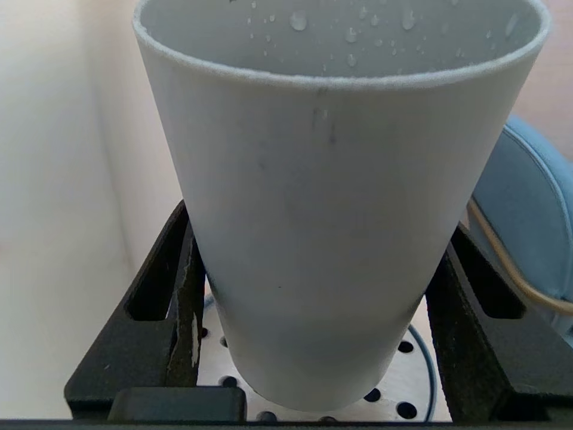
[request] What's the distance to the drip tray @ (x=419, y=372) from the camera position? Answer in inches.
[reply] 7.3
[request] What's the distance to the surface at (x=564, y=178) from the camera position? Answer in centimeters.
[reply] 50.7
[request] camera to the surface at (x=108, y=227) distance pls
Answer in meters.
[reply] 0.142
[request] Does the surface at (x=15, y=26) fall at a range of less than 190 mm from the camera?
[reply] yes
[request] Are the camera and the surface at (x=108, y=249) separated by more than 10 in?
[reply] no
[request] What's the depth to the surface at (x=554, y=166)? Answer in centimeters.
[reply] 51.3
